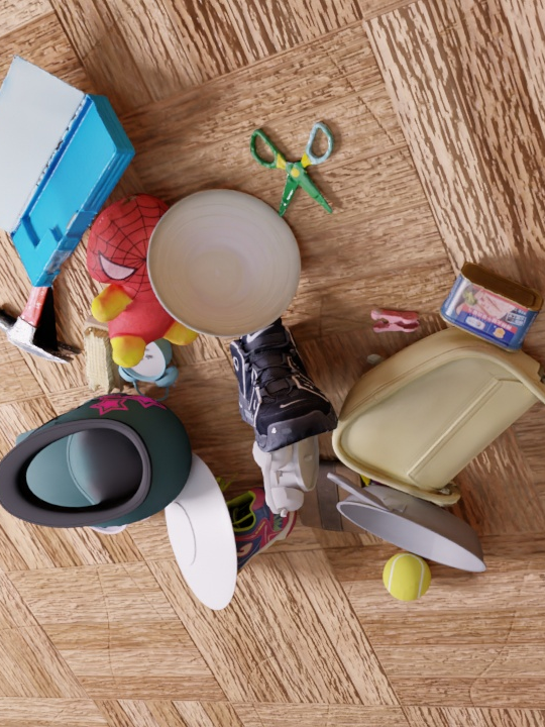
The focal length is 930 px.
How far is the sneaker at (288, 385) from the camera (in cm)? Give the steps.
Edges: (247, 334), (301, 441)
Physical span across the line of sight ≈ 14.0 cm
Span in pixels = √((301 - 247)² + (441 - 334)²) = 120 px
Distance = focal length · physical span / span in pixels = 930 · 14.0 / 120 = 108.5 cm
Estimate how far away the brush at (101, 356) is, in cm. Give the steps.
Edges: (88, 318), (110, 393)
Physical span across the line of sight ≈ 10.7 cm
Span in pixels = √((110 - 88)² + (393 - 318)²) = 78 px
Distance = focal length · physical span / span in pixels = 930 · 10.7 / 78 = 127.6 cm
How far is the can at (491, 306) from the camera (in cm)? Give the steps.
Edges: (451, 289), (531, 325)
Physical span across the line of sight ≈ 9.7 cm
Span in pixels = √((531 - 451)² + (325 - 289)²) = 88 px
Distance = focal length · physical span / span in pixels = 930 · 9.7 / 88 = 102.5 cm
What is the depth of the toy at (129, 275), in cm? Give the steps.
Edges: (104, 209), (139, 362)
Physical span across the line of sight ≈ 19.2 cm
Span in pixels = √((139 - 104)² + (362 - 209)²) = 157 px
Distance = focal length · physical span / span in pixels = 930 · 19.2 / 157 = 113.7 cm
